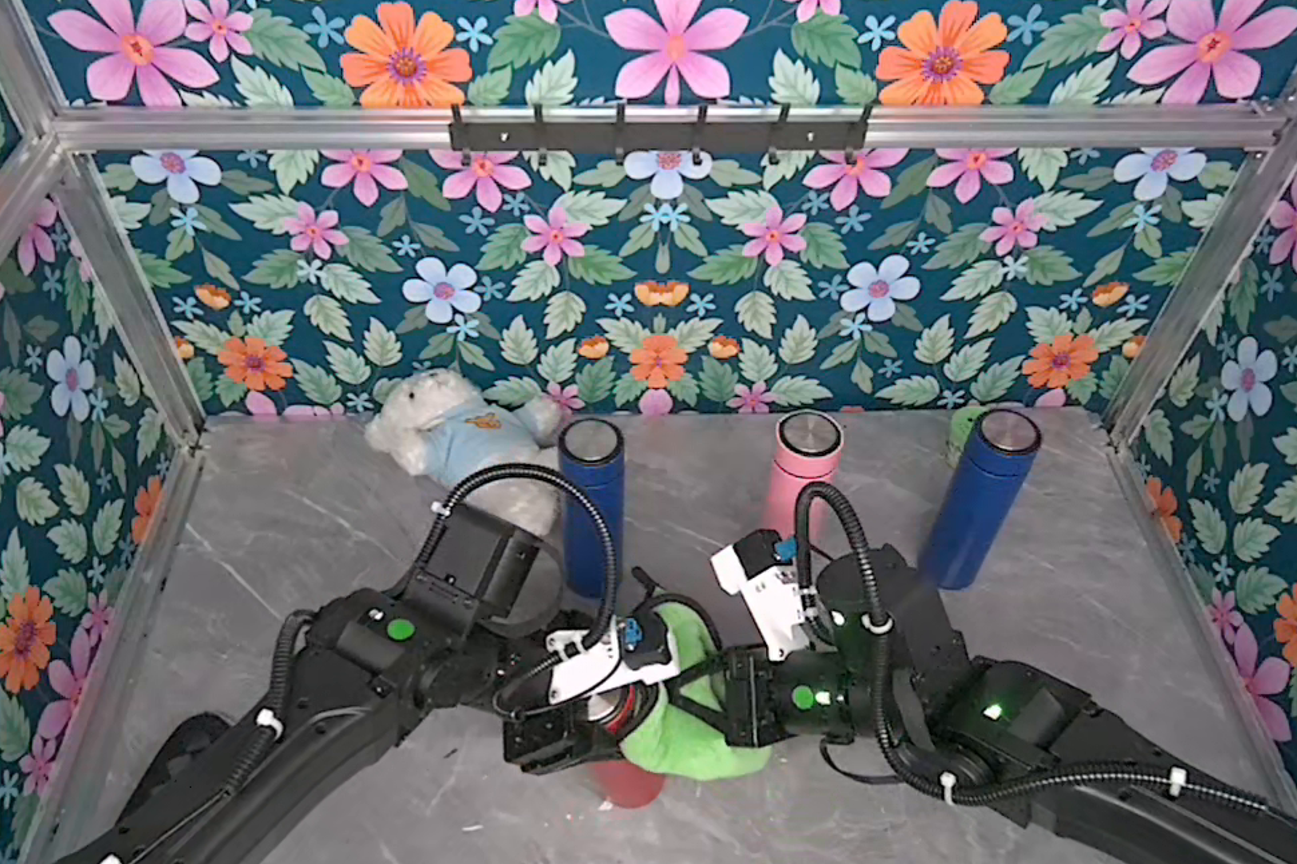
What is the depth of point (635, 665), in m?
0.661
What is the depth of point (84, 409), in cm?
106.1
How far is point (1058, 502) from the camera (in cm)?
115.1
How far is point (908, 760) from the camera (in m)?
0.575
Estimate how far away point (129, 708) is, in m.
0.995
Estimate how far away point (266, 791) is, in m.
0.481
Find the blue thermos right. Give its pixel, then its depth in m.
(979, 496), 0.965 m
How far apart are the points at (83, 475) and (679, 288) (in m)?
0.684
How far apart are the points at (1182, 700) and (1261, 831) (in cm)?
57.9
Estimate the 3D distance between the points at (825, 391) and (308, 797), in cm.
90.2
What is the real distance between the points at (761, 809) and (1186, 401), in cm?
70.9
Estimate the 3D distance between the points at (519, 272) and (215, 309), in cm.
35.9
